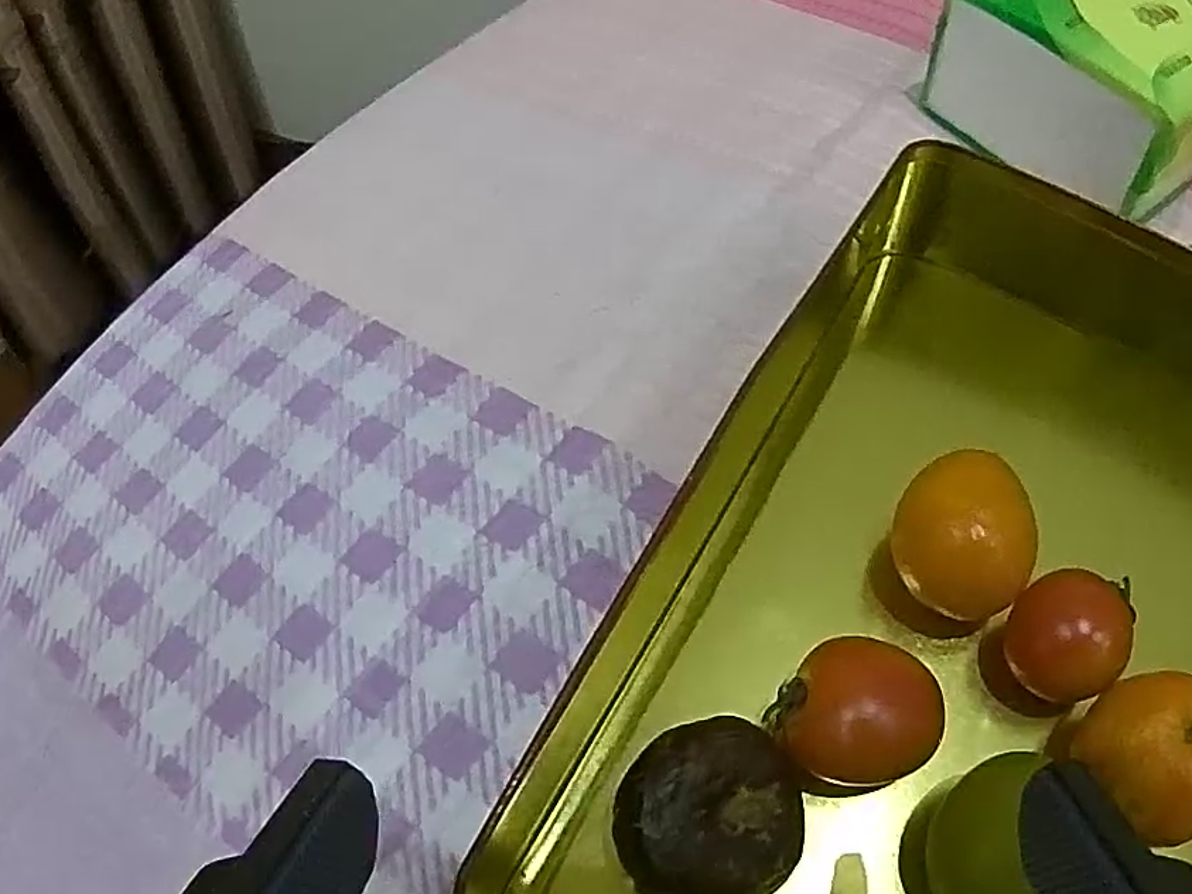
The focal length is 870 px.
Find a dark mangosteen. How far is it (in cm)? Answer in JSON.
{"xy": [709, 814], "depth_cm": 15.9}
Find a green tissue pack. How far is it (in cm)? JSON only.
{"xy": [1102, 85], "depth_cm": 24.5}
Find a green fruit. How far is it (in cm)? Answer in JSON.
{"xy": [967, 849], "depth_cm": 15.9}
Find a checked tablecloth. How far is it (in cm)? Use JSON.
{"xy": [253, 488], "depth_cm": 21.9}
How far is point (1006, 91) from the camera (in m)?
0.28
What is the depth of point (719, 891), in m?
0.16
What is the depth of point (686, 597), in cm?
20.5
